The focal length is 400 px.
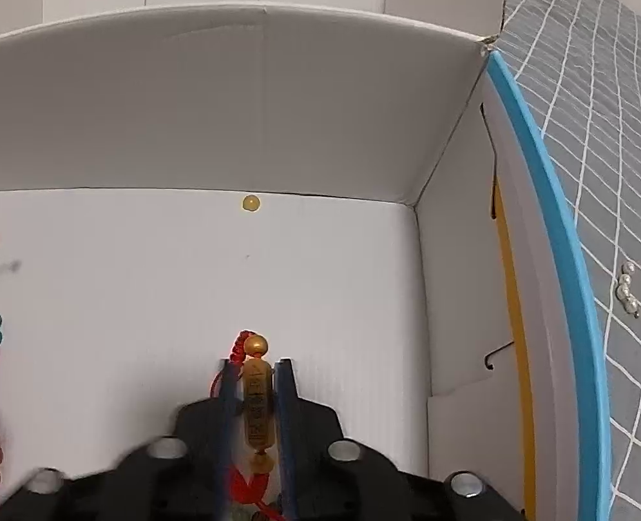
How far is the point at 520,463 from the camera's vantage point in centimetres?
10.4

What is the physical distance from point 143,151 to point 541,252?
190 mm

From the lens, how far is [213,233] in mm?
214

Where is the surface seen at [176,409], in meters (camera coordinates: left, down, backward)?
(0.066, 0.070, -0.169)

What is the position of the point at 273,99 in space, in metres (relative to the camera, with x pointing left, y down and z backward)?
(0.019, -0.073, -0.168)

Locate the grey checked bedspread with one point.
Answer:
[636, 166]

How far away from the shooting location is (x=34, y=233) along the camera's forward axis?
0.199 meters

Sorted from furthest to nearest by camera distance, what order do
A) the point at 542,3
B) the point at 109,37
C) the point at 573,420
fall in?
the point at 542,3, the point at 109,37, the point at 573,420

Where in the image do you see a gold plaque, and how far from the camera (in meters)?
(258, 404), 0.113 meters

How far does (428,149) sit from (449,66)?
0.052 metres

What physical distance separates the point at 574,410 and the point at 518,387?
30 millimetres

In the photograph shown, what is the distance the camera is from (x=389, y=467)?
0.073m

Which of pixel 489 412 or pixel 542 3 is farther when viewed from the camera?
pixel 542 3

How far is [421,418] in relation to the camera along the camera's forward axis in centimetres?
18.4

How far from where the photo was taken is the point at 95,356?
17.4cm

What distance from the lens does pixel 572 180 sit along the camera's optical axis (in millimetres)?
294

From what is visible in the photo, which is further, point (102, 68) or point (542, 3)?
point (542, 3)

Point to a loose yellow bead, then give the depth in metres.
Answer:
(251,204), 0.224 metres

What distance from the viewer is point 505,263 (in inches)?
5.17

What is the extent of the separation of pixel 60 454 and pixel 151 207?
5.82 inches
